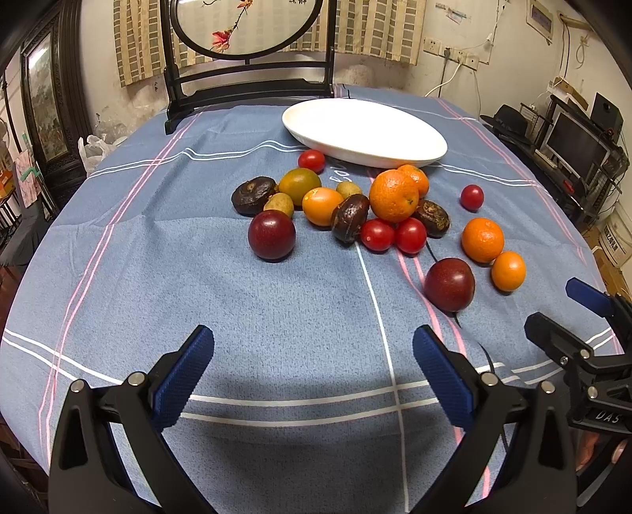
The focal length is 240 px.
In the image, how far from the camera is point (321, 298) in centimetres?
17.5

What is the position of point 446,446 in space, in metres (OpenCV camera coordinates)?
(0.087, 0.119, 0.103)

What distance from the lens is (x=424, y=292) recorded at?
18.3 centimetres

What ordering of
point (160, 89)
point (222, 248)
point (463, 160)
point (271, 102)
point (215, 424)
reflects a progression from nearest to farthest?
point (215, 424) → point (222, 248) → point (463, 160) → point (271, 102) → point (160, 89)

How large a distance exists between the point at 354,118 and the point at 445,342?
408 millimetres

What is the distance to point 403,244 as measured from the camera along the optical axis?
196mm

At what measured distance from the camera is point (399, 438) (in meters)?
0.111

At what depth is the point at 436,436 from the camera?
0.358 ft

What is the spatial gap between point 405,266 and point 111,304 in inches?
10.43

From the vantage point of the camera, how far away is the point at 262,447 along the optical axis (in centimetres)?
11.0

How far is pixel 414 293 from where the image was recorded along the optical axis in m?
0.173

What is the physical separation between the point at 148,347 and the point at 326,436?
0.138m

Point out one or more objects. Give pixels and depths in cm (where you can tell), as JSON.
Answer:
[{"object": "empty white plate", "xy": [415, 131], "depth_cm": 36.3}, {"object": "monitor", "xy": [576, 146]}, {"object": "round painted panel", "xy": [245, 28]}]

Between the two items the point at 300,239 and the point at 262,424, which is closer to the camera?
the point at 262,424

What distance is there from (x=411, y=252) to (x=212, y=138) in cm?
35.1

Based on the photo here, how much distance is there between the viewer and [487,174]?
1.048ft

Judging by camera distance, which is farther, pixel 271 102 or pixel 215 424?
pixel 271 102

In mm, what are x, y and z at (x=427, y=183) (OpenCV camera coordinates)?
(131, -87, 243)
